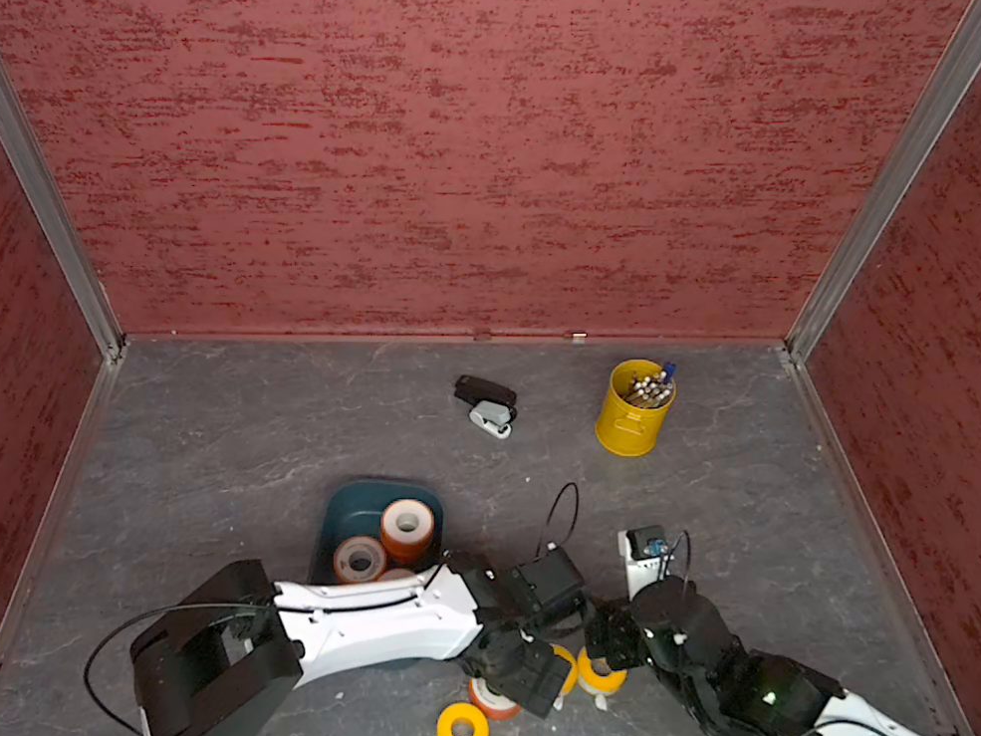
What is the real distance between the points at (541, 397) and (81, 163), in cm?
75.7
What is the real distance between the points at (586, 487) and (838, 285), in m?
0.534
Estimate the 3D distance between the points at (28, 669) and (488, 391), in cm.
72.1
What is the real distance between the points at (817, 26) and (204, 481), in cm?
99.4
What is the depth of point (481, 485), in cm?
105.4
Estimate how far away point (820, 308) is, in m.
1.195
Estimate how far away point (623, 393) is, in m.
1.008
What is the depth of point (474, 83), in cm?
91.3
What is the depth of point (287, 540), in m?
0.995
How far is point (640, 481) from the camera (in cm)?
105.9
